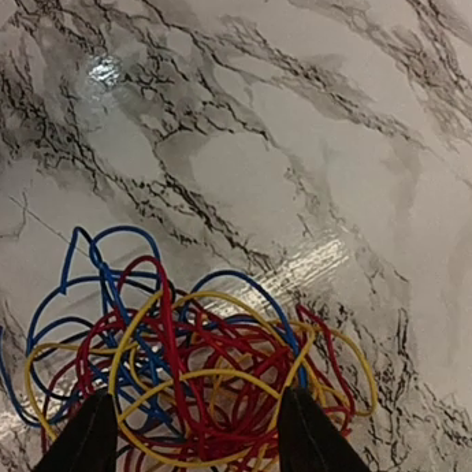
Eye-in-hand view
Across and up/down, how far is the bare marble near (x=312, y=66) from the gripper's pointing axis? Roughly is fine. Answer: Right by 6 cm and up by 3 cm.
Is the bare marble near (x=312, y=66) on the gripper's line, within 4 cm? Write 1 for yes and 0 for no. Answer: 0
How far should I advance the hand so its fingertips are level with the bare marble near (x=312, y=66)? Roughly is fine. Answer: About 18 cm.
